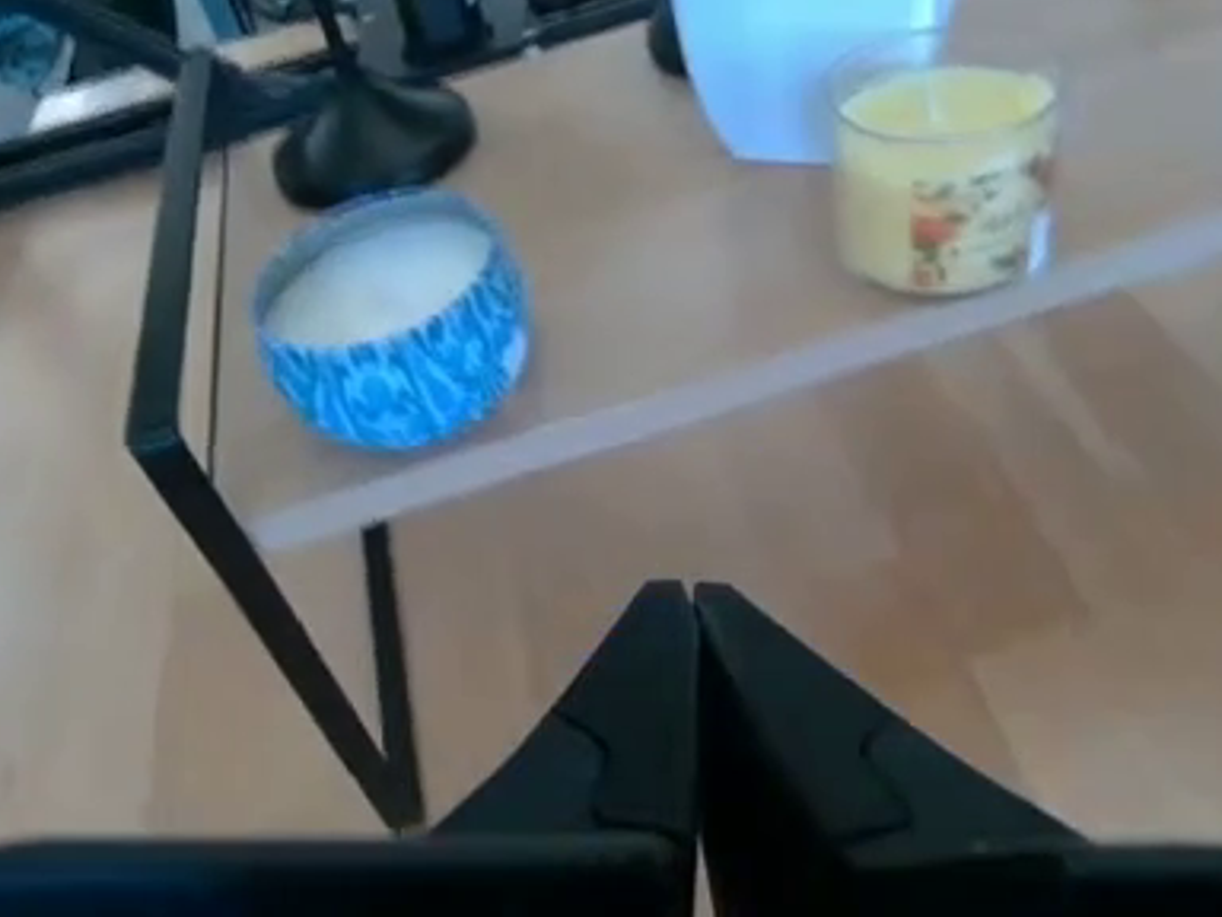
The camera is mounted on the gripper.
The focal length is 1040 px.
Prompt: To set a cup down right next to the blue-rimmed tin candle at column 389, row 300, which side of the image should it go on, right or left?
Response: left

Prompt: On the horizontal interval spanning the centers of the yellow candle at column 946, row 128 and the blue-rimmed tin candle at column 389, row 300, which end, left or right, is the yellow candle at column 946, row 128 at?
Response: right

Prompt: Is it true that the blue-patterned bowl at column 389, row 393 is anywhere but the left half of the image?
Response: no

